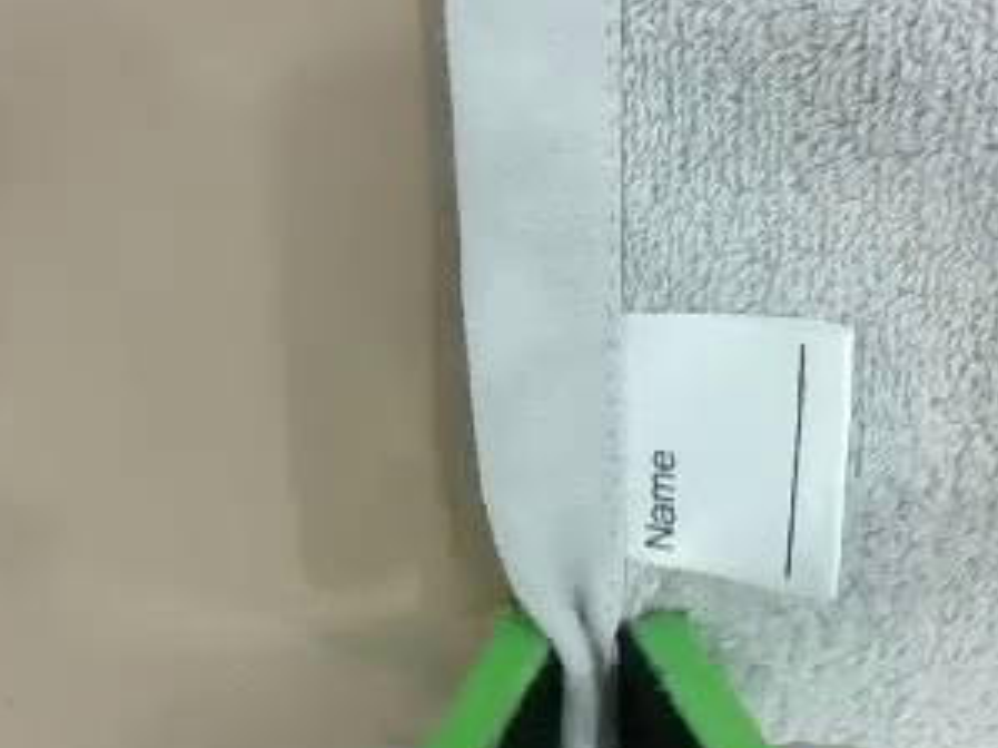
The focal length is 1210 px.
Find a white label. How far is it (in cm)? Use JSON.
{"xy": [735, 402], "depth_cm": 13.8}
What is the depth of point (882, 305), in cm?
13.4
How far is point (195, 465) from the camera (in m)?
0.14
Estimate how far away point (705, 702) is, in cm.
12.2
